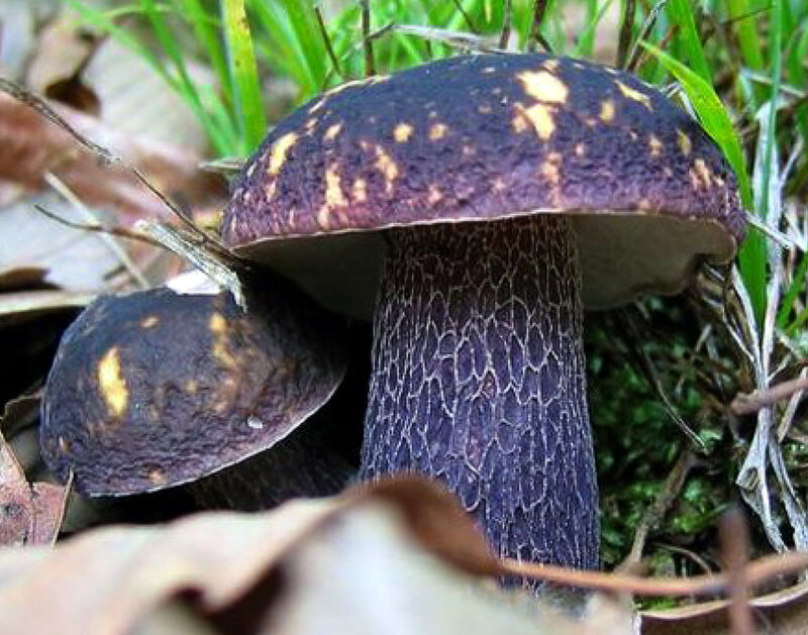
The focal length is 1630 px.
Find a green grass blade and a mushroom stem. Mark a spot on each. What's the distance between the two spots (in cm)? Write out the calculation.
Green grass blade: at (734, 157), depth ~ 30.7 cm
Mushroom stem: at (489, 382), depth ~ 29.0 cm
Gap across the image ~ 6.3 cm
Depth gap = 30.7 - 29.0 = 1.7 cm
Straight-line distance = sqrt(gap across the image**2 + depth gap**2) = sqrt(6.3**2 + 1.7**2) = 6.5 cm
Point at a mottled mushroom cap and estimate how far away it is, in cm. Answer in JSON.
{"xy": [490, 172], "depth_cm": 25.7}
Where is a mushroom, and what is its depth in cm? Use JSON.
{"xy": [490, 260], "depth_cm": 29.1}
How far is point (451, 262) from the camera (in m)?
0.293
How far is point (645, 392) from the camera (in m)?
0.352
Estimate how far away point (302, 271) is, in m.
0.341
